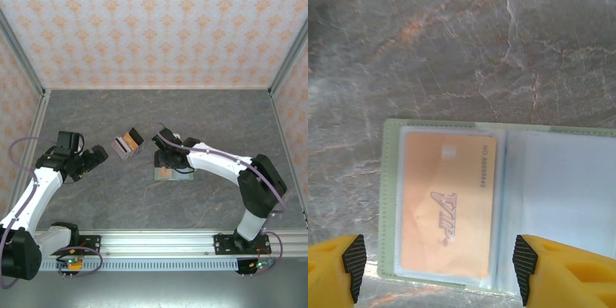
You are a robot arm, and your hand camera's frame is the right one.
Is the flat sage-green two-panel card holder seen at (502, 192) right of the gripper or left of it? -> That's right.
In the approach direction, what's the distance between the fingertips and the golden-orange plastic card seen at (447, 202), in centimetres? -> Close to 5.6 centimetres.
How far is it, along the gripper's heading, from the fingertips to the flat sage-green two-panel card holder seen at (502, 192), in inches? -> Roughly 2.2 inches ahead of the tips.
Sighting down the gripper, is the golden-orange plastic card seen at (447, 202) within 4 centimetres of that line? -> Yes.
